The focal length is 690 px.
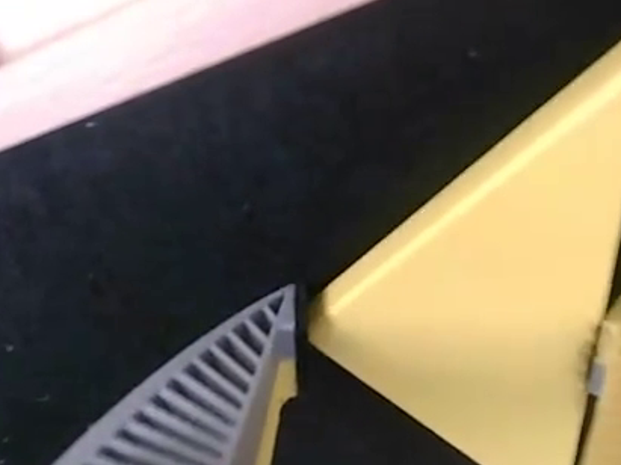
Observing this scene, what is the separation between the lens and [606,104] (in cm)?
9.2

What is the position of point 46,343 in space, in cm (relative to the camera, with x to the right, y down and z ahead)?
(-5.2, 2.2, 13.9)

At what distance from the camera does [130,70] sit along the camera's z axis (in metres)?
0.10

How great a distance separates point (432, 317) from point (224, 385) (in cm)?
3.6

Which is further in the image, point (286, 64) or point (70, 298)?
point (70, 298)

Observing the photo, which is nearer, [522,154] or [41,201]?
[522,154]

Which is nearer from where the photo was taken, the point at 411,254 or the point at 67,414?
the point at 411,254

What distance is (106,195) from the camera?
118 millimetres

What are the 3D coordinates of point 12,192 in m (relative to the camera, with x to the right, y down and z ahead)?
(-0.051, -0.007, 0.121)

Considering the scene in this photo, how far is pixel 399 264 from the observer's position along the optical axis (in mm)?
109

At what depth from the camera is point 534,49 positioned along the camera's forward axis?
3.67 inches

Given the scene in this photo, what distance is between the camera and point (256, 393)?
10.0 centimetres

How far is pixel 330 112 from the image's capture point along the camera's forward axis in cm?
10.3

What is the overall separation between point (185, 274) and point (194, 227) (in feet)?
0.03

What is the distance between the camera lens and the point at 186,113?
107mm

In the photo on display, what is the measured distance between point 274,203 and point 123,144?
0.03 m

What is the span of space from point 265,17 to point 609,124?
0.165ft

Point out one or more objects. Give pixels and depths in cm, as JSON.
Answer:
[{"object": "large yellow triangle", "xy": [514, 287], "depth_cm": 10.9}]
